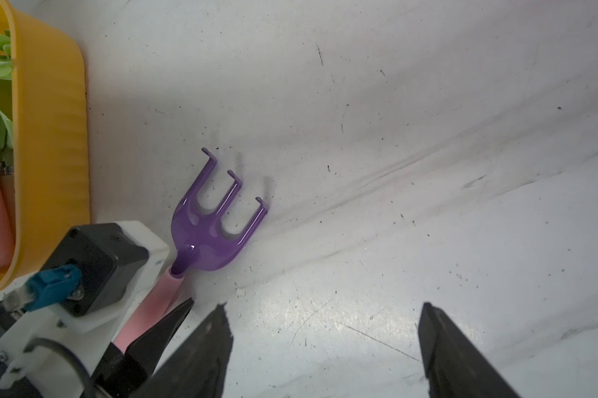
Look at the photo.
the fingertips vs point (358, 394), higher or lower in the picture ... higher
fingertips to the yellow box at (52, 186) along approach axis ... 0.156 metres
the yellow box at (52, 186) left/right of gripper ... left
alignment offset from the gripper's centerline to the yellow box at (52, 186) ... 0.251 metres left / 0.045 metres down
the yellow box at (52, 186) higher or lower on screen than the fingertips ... higher
